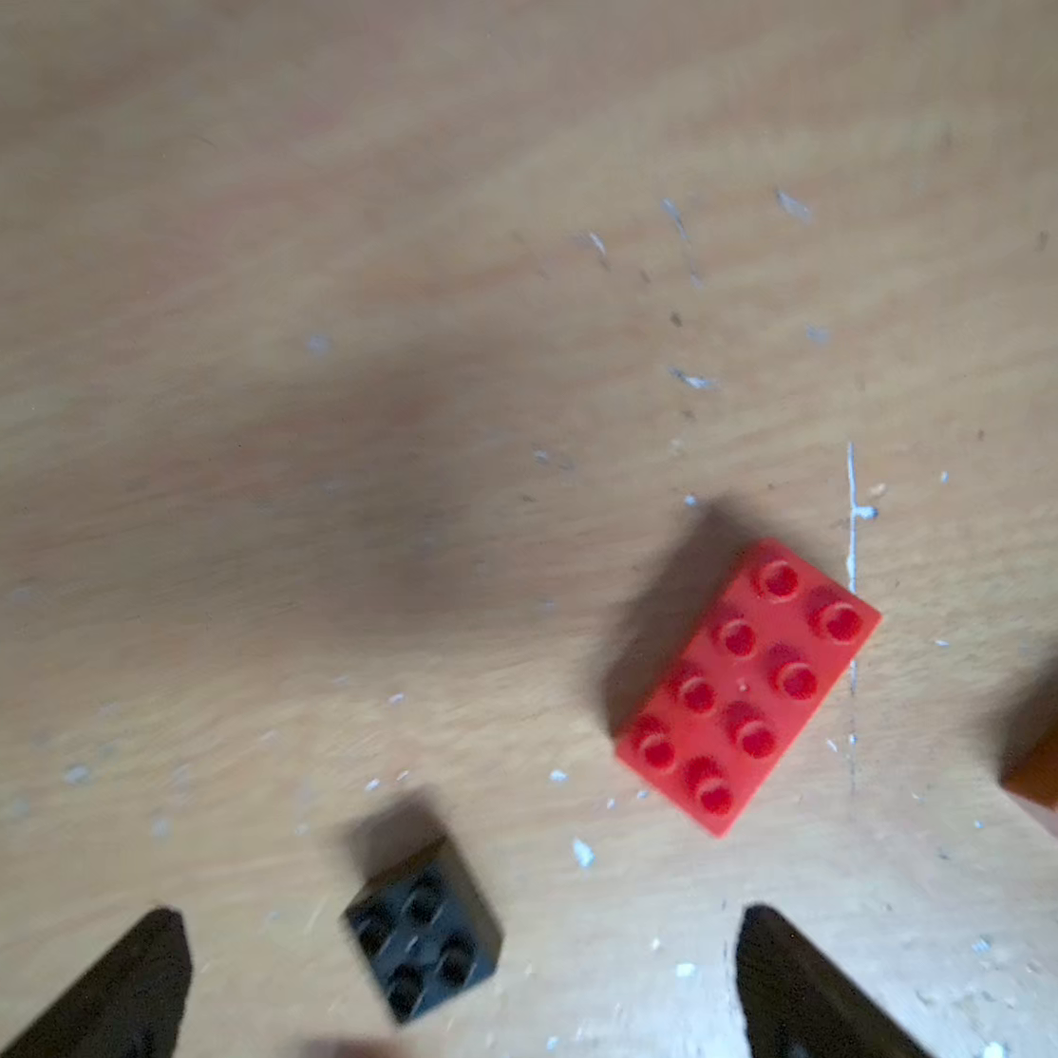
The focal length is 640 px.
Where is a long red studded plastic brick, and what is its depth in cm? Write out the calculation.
Position in the image: (782, 634)
Edges: (666, 795), (822, 572)
Size in the image = sqrt((822 - 666)^2 + (795 - 572)^2) = 272 px
True size: about 6.2 cm
Depth = focal length * true size / size in the image = 640 * 6.2 / 272 = 14.6 cm
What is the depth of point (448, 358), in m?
0.189
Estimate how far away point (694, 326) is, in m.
0.176
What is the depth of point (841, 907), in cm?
16.6
